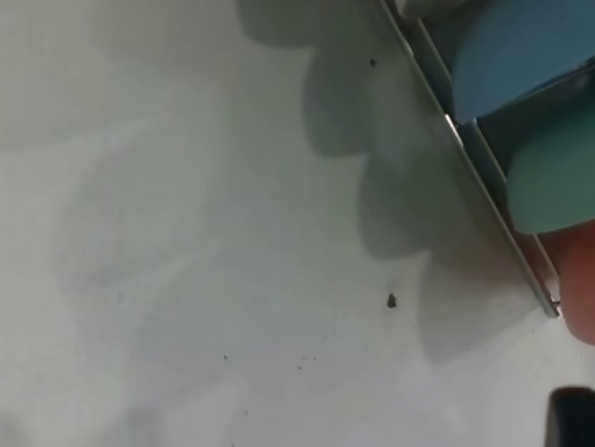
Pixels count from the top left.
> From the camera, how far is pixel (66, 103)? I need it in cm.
About 27.4 centimeters.
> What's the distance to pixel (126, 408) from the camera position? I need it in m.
About 0.266 meters.
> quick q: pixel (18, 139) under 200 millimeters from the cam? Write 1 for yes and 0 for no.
0
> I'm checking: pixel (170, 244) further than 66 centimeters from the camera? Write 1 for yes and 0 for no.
0
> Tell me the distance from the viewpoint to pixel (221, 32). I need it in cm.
About 30.4 centimeters.
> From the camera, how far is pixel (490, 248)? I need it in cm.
About 34.5 centimeters.
